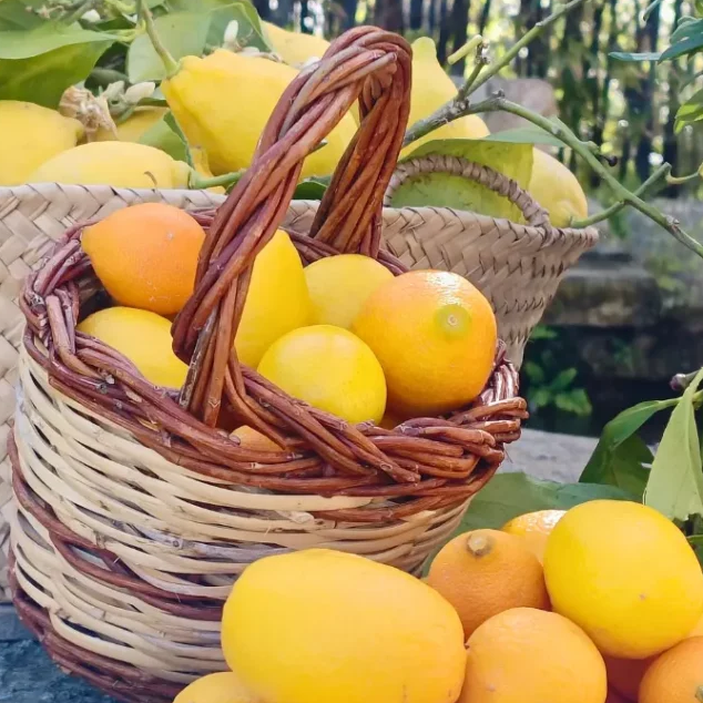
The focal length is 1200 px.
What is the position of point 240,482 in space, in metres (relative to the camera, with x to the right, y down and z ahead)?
(-0.05, 0.06, 0.58)

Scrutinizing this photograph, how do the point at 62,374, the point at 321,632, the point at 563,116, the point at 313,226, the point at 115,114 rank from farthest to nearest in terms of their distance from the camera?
the point at 563,116, the point at 115,114, the point at 313,226, the point at 62,374, the point at 321,632

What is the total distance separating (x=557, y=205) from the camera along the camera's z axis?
1.05 m

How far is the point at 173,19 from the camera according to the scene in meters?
1.05

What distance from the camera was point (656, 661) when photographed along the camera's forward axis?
22.8 inches

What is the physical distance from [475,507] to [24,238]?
35cm

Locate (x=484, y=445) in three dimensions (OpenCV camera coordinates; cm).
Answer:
(7, 5, 62)

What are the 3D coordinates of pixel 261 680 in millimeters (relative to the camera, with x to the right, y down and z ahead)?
(-38, 139, 514)

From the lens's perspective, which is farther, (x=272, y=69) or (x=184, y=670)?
(x=272, y=69)

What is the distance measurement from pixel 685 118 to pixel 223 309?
452 mm

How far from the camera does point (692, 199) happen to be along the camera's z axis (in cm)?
274

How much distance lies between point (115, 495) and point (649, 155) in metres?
2.28

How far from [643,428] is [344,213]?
1.72 m

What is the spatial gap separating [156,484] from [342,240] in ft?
0.78

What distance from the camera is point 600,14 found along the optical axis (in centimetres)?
256

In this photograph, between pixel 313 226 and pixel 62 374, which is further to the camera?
pixel 313 226

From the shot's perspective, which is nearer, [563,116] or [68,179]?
[68,179]

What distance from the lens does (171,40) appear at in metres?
1.04

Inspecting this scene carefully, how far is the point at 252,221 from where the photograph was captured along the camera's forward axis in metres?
0.56

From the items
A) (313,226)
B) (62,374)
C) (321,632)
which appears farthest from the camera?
(313,226)

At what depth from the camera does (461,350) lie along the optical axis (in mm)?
636

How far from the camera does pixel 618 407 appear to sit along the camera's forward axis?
97.6 inches

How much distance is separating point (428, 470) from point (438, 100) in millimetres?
473
